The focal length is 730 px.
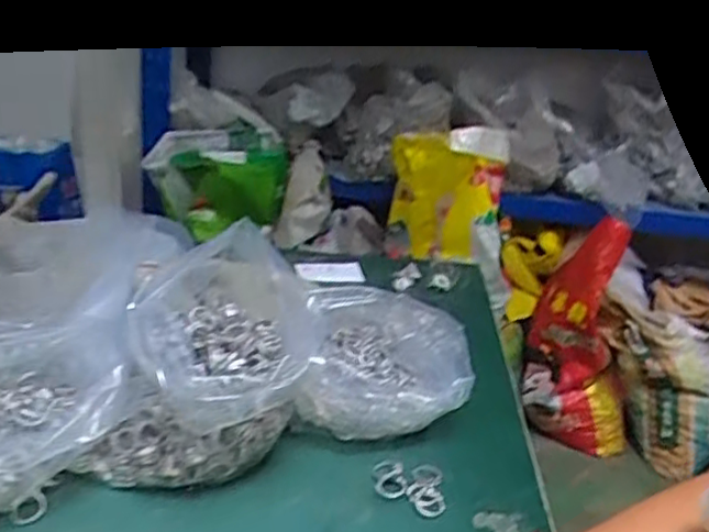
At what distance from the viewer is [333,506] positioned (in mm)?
499

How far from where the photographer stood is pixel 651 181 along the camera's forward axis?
1.886 m

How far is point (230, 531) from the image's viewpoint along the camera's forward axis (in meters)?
0.466

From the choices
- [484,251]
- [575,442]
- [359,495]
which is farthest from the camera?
[575,442]

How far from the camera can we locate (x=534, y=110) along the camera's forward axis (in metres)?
1.816

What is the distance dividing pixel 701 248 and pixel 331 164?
1.106 metres

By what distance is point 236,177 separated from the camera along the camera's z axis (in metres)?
1.806

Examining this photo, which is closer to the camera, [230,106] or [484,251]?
[484,251]

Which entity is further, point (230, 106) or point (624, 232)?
point (230, 106)

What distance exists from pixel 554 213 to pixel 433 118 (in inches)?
17.37

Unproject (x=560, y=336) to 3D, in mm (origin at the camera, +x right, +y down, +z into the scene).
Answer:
(499, 172, 1769)

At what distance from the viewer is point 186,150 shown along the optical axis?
1.834 meters

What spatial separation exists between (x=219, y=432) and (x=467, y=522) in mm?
177

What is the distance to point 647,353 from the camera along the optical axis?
5.912 feet

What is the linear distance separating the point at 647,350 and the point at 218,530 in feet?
5.151

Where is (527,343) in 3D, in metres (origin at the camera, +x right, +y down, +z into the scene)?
(0.451, 0.203, 1.904)

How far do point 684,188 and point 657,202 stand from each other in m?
0.078

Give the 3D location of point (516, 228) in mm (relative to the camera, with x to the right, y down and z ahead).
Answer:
(419, -98, 1888)

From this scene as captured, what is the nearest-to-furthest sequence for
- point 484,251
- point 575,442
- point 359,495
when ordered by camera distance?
point 359,495 → point 484,251 → point 575,442

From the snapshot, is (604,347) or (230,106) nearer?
(604,347)

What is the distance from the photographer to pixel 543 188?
1.916 metres

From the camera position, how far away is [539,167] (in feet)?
6.080

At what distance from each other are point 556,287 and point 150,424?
1460 millimetres
